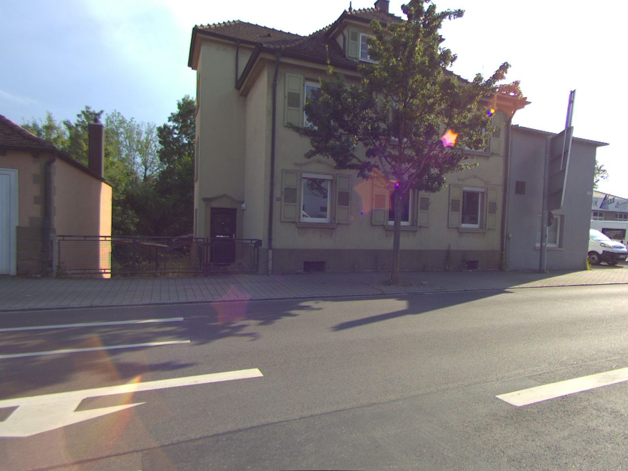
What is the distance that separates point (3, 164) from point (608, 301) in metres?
14.9

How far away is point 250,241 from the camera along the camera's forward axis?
43.7 feet

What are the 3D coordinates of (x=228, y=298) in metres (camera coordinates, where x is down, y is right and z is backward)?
(1.29, -1.83, -8.30)

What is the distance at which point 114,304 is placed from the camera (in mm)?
7447

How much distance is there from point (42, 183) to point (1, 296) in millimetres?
3476

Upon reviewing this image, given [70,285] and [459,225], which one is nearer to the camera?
[70,285]

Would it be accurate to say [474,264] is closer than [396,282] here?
No

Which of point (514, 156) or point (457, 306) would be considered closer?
point (457, 306)

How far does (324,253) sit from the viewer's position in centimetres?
1279

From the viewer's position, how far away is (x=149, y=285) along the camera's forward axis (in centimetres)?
925

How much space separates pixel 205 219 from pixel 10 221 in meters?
6.00

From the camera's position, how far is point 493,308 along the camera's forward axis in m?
7.80

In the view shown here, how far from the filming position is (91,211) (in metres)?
15.9

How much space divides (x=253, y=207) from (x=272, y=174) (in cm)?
143

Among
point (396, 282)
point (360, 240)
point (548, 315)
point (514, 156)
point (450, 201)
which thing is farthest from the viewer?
point (514, 156)

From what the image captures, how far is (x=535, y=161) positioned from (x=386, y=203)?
24.4 ft

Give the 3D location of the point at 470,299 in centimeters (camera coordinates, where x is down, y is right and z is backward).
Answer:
(142, 361, -881)

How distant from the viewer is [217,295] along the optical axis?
330 inches

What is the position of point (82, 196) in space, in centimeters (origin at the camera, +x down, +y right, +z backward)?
(-136, -831, -1409)

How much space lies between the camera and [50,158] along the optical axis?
1024cm

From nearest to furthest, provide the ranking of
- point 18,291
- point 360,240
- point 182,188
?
point 18,291
point 360,240
point 182,188

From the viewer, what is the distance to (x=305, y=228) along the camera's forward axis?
496 inches

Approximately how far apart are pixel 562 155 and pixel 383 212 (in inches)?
271
